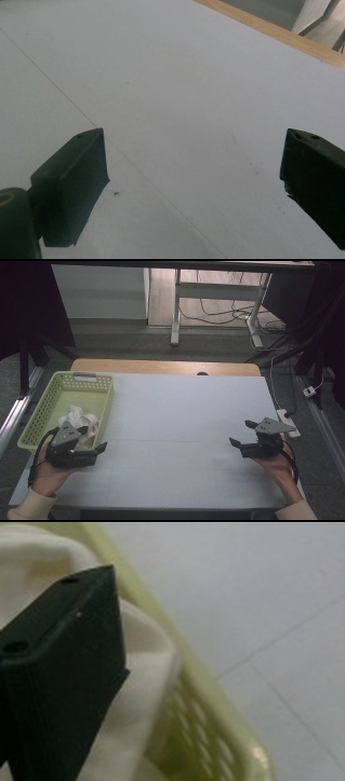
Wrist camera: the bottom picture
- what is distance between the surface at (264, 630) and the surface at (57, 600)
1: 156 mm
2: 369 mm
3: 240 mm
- 1
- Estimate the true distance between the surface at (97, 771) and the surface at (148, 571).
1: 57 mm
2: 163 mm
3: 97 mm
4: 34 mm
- 2
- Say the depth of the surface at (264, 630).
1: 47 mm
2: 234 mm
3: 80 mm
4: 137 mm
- 2
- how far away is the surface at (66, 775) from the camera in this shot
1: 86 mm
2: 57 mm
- 1
